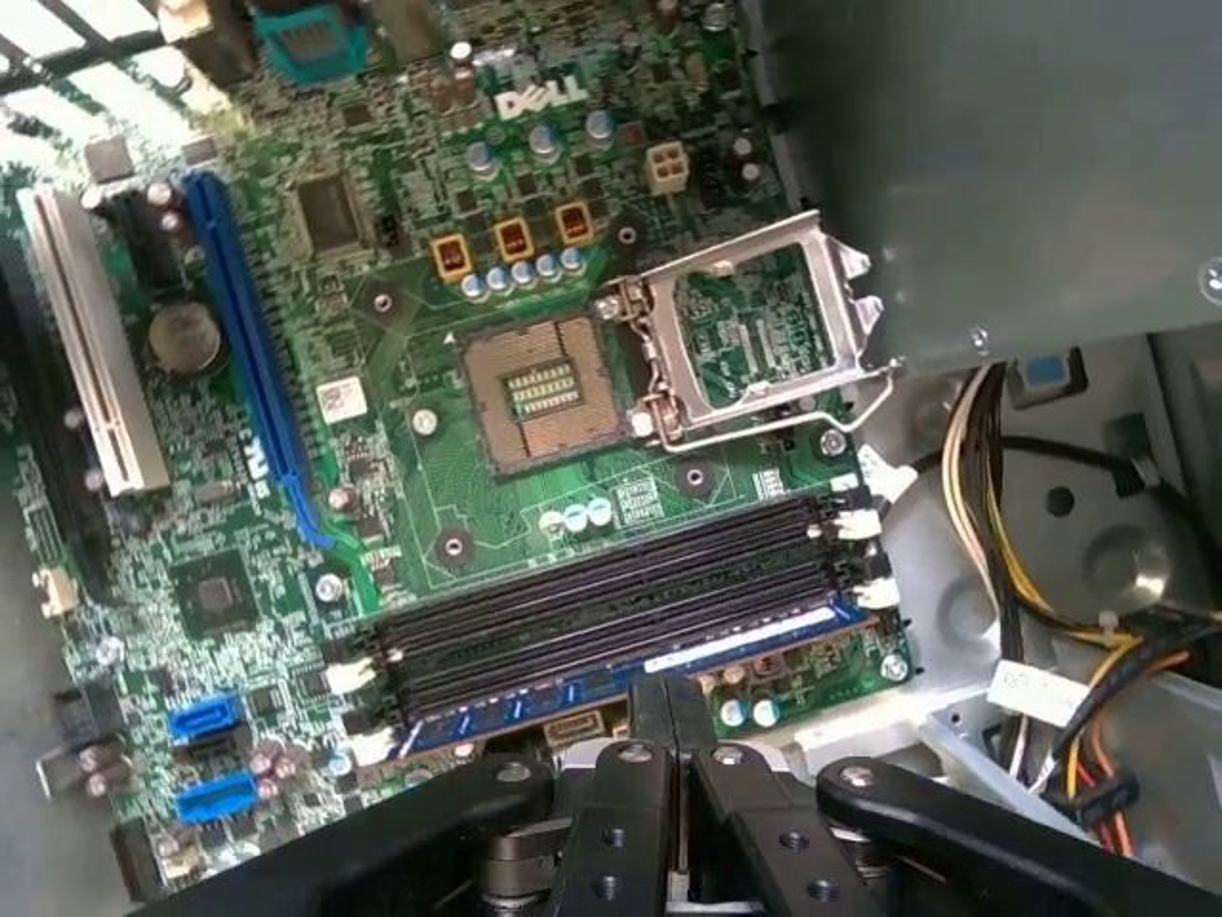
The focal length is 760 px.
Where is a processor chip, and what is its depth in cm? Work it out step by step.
Position in the image: (541, 381)
Opposite edges: (523, 325), (561, 459)
Span in the image = sqrt((561 - 523)**2 + (459 - 325)**2) = 139 px
True span ~ 4.1 cm
Distance from the camera = focal length * true span / span in the image = 760 * 4.1 / 139 = 22.4 cm
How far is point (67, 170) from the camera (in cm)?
21.5
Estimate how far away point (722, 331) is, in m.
0.23
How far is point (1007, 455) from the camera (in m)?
0.24
